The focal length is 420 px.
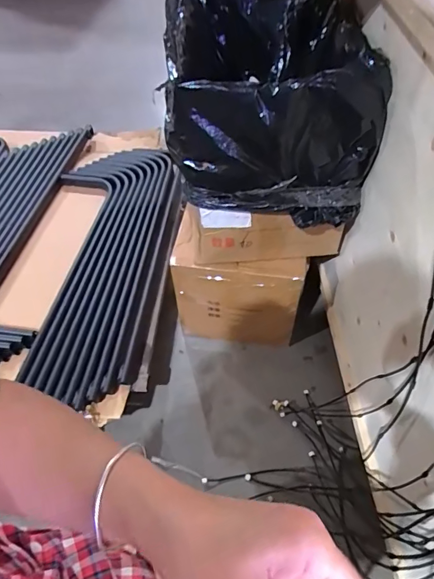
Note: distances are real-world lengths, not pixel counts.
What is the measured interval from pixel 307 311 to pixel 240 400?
0.373 meters

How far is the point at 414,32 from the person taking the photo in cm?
58.9

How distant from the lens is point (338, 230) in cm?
90.6

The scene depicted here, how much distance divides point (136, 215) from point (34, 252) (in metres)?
0.330

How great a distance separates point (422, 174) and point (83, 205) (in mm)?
1099

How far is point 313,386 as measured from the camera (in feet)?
3.678

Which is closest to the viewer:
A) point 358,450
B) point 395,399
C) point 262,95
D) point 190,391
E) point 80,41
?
point 262,95

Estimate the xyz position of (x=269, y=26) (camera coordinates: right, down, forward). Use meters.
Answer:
(0.130, -0.647, 1.026)

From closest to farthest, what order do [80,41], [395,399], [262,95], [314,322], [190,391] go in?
[262,95] < [395,399] < [190,391] < [314,322] < [80,41]

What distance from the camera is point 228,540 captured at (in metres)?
0.188

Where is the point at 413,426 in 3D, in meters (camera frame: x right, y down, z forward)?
(0.327, 0.227, 0.675)

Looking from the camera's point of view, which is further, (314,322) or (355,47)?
(314,322)

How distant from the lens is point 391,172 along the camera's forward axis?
2.423 feet

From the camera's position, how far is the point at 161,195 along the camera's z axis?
1419 mm

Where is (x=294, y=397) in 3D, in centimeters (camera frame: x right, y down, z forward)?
(20.6, 28.6, 109.4)

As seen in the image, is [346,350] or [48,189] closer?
[346,350]

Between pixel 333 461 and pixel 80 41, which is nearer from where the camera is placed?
pixel 333 461

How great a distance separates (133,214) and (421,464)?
108.8 cm

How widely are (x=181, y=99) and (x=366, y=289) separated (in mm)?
546

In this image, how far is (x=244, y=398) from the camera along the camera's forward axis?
1.100m

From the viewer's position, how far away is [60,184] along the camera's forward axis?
4.745 feet

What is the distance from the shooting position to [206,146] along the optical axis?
71.8 cm

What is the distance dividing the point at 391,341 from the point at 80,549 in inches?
22.66
